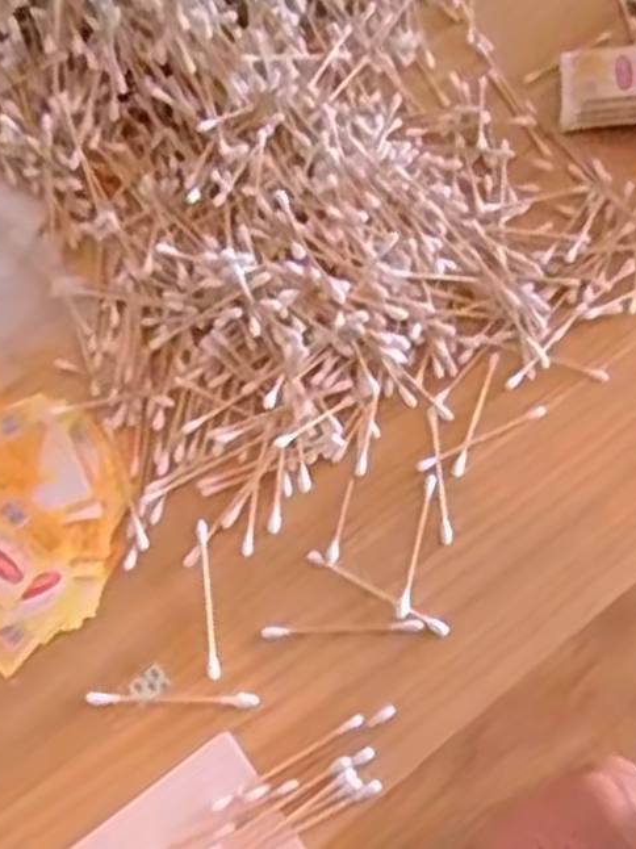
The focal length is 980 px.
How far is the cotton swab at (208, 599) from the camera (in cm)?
46.3
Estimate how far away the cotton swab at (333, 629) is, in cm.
45.8
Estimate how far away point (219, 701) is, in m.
0.439
